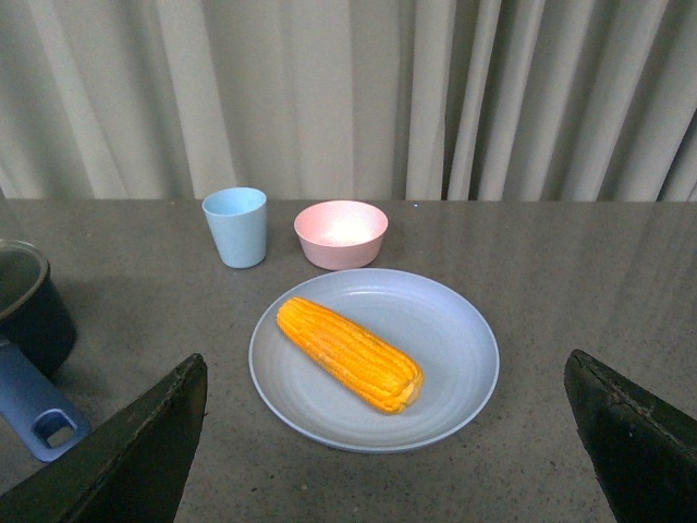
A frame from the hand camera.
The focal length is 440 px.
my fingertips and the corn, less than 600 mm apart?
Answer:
Yes.
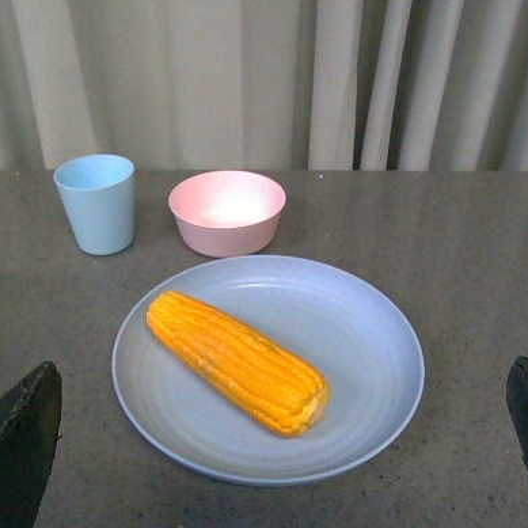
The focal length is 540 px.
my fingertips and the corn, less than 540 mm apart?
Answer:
Yes.
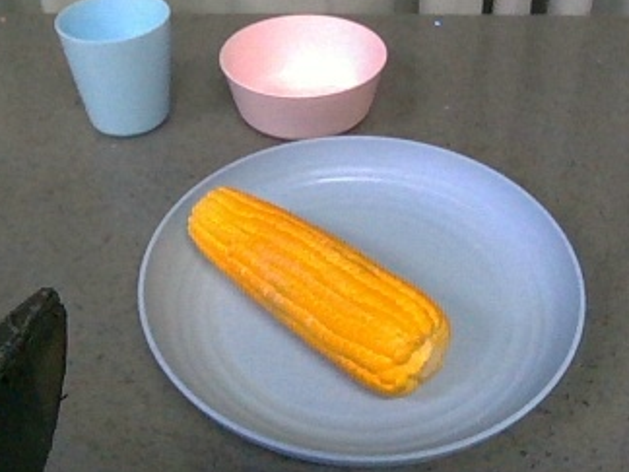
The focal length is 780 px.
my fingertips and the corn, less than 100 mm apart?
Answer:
No.
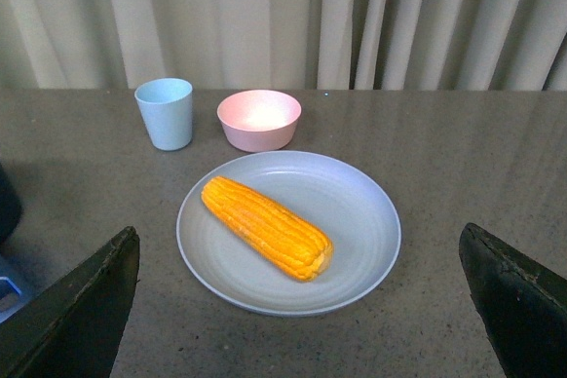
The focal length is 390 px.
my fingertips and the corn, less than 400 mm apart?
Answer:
Yes.
